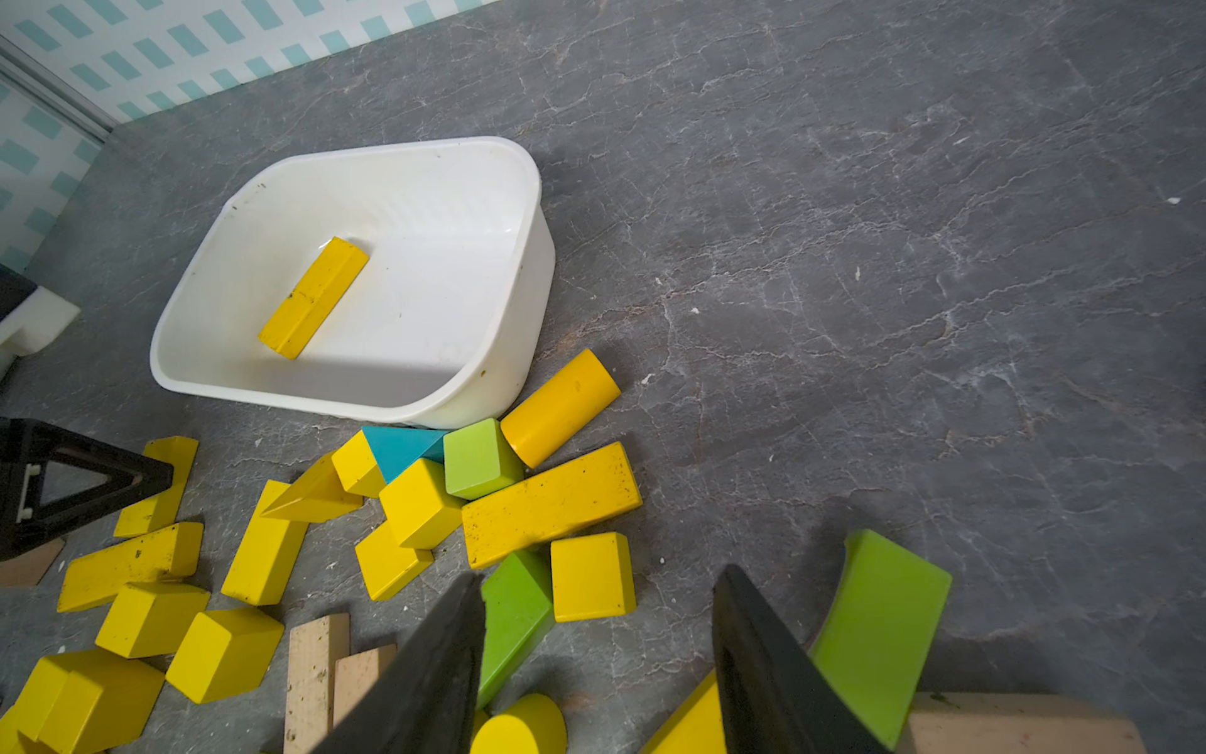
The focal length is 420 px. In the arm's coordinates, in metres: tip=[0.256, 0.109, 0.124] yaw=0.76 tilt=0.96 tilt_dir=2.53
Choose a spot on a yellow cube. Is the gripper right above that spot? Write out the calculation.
Yellow cube: at (592, 592)
Going straight down, the gripper lands at: (661, 600)
Offset right in the image ~ -0.025 m
Offset up in the image ~ 0.003 m
Image right, in the arm's axes = (cos(yaw), sin(yaw)) = (cos(0.76), sin(0.76)) = (0.725, 0.689)
Image up, in the arm's axes = (-sin(yaw), cos(yaw)) = (-0.689, 0.725)
Move = offset right * image right + offset up * image up = -0.025 * (0.725, 0.689) + 0.003 * (-0.689, 0.725) = (-0.020, -0.015) m
New position = tip + move = (0.256, 0.109) + (-0.020, -0.015) = (0.236, 0.094) m
Distance to move = sqrt((-0.020)**2 + (-0.015)**2) = 0.025 m
Lined up (within 0.02 m)? 0.025 >= 0.02, so no
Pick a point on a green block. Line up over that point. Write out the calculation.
Green block: at (516, 607)
Going straight down, the gripper lands at: (661, 600)
Offset right in the image ~ -0.058 m
Offset up in the image ~ -0.003 m
Image right, in the arm's axes = (cos(yaw), sin(yaw)) = (cos(0.76), sin(0.76)) = (0.725, 0.689)
Image up, in the arm's axes = (-sin(yaw), cos(yaw)) = (-0.689, 0.725)
Move = offset right * image right + offset up * image up = -0.058 * (0.725, 0.689) + (-0.003) * (-0.689, 0.725) = (-0.040, -0.042) m
New position = tip + move = (0.256, 0.109) + (-0.040, -0.042) = (0.216, 0.067) m
Distance to move = sqrt((-0.040)**2 + (-0.042)**2) = 0.058 m
Lined up already (within 0.02 m)? 0.058 >= 0.02, so no
